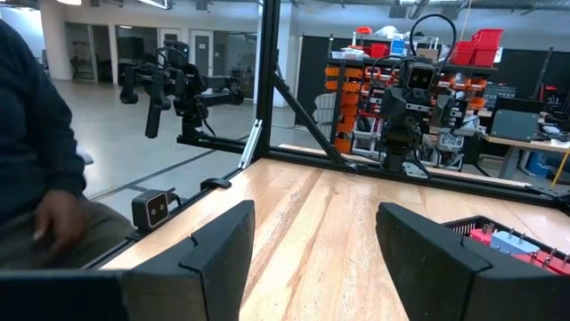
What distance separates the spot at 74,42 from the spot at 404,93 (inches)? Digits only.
232.0
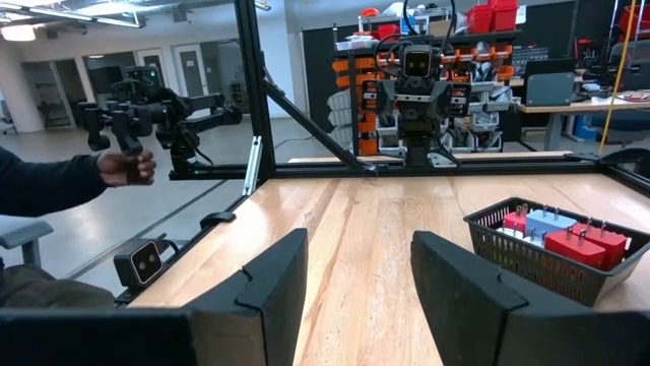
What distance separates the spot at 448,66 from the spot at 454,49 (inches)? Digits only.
4.5
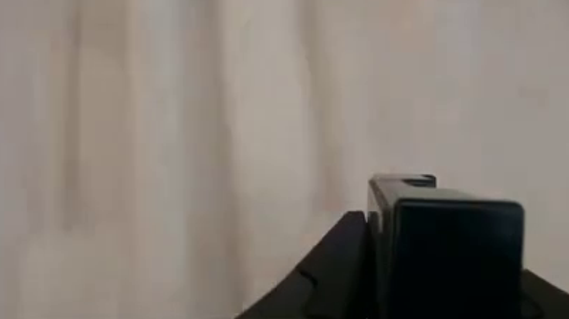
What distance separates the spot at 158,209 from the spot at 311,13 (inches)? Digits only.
4.8
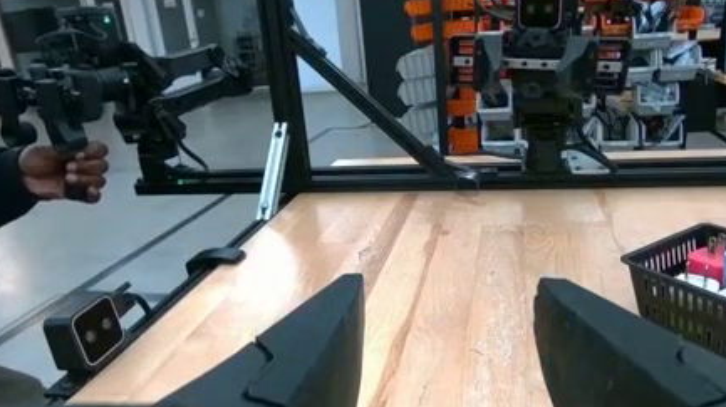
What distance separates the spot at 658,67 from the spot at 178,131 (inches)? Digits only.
73.5
